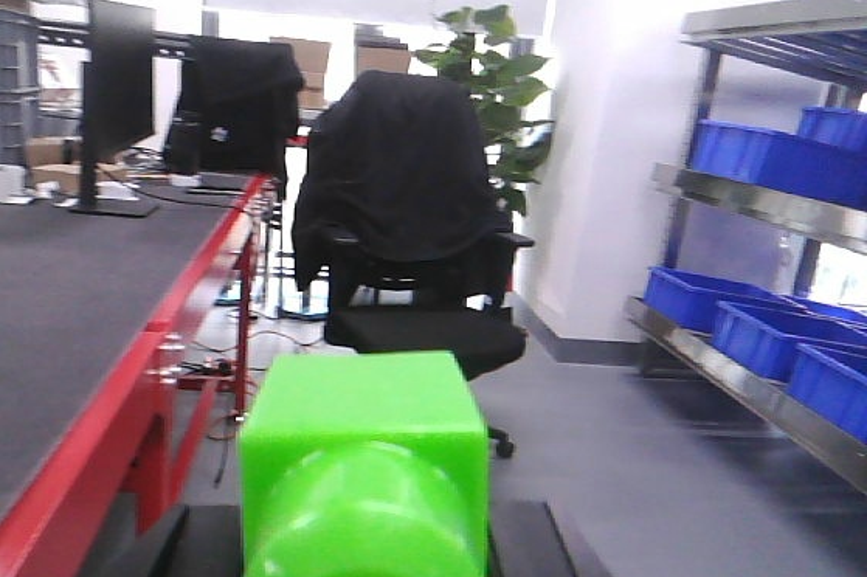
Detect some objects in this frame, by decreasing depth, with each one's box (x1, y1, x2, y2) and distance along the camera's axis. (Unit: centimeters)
blue plastic bin: [644, 267, 800, 333]; 259.3 cm
blue plastic bin: [797, 107, 867, 154]; 252.5 cm
black office chair: [293, 71, 532, 380]; 228.8 cm
black jacket: [292, 71, 510, 288]; 228.4 cm
blue plastic bin: [690, 121, 867, 208]; 227.7 cm
blue plastic bin: [712, 302, 867, 382]; 225.7 cm
cardboard box: [31, 163, 127, 195]; 193.9 cm

